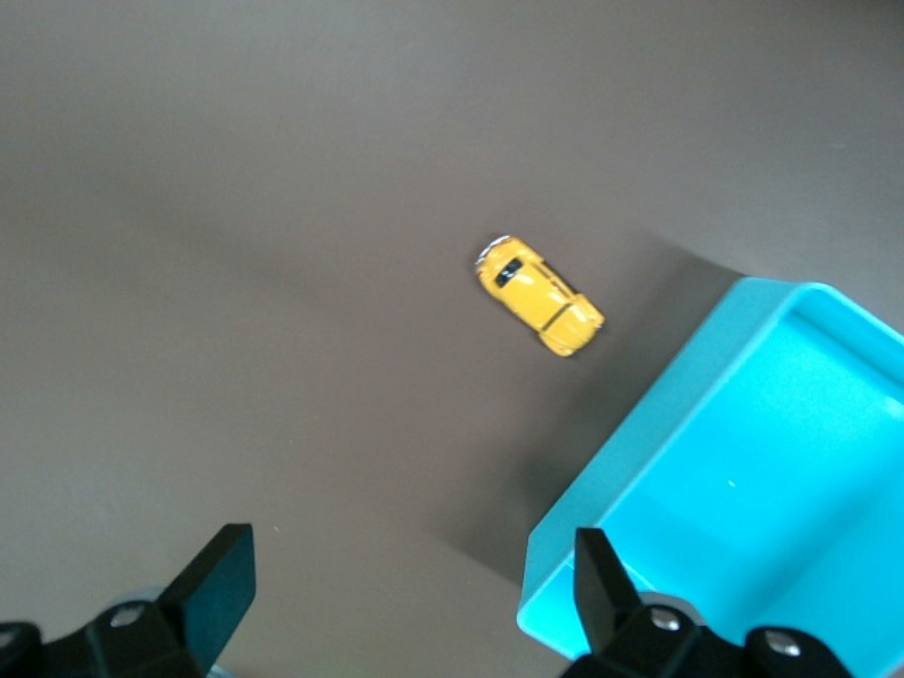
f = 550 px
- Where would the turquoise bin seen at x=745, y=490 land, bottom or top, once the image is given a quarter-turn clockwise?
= bottom
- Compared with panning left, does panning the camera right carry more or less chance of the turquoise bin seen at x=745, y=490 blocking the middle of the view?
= more
